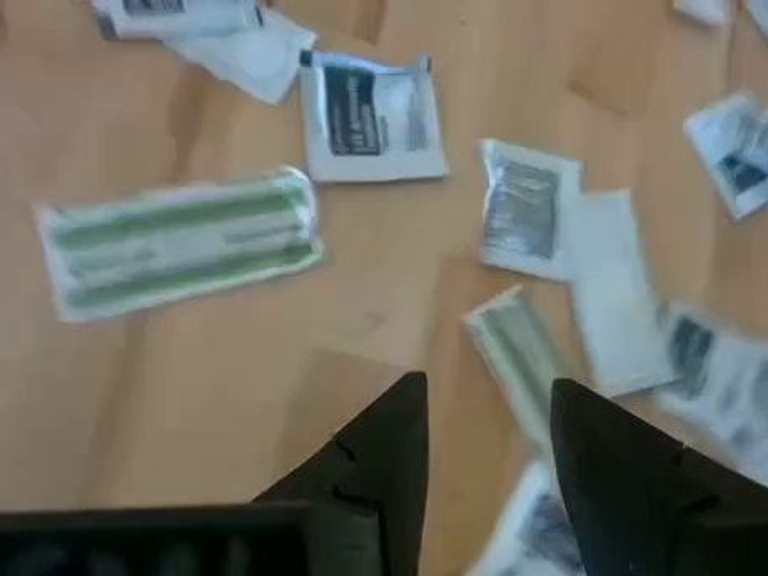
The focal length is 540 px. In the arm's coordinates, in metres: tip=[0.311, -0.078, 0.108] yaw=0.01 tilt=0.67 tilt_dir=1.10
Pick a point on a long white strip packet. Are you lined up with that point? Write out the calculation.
Long white strip packet: pixel (159, 247)
Where the gripper would land if lowered straight down: (379, 417)
Gap right in the image ≈ -0.081 m
Gap up in the image ≈ 0.058 m
Image right, in the arm's axes = (cos(yaw), sin(yaw)) = (cos(0.01), sin(0.01)) = (1.000, 0.010)
Image up, in the arm's axes = (-sin(yaw), cos(yaw)) = (-0.010, 1.000)
Move = gap right × image right + gap up × image up = -0.081 × (1.000, 0.010) + 0.058 × (-0.010, 1.000) = (-0.082, 0.057) m
Target = tip + move = (0.311, -0.078) + (-0.082, 0.057) = (0.229, -0.021) m
Distance to move = √((-0.082)² + 0.057²) = 0.100 m
Lined up (within 0.02 m)? 0.100 ≥ 0.02, so no
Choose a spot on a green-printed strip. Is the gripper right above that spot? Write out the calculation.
Green-printed strip: pixel (236, 266)
Where the gripper would land if lowered straight down: (379, 417)
Gap right in the image ≈ -0.055 m
Gap up in the image ≈ 0.054 m
Image right, in the arm's axes = (cos(yaw), sin(yaw)) = (cos(0.01), sin(0.01)) = (1.000, 0.010)
Image up, in the arm's axes = (-sin(yaw), cos(yaw)) = (-0.010, 1.000)
Move = gap right × image right + gap up × image up = -0.055 × (1.000, 0.010) + 0.054 × (-0.010, 1.000) = (-0.056, 0.053) m
Target = tip + move = (0.311, -0.078) + (-0.056, 0.053) = (0.255, -0.025) m
Distance to move = √((-0.056)² + 0.053²) = 0.077 m
Lined up (within 0.02 m)? 0.077 ≥ 0.02, so no
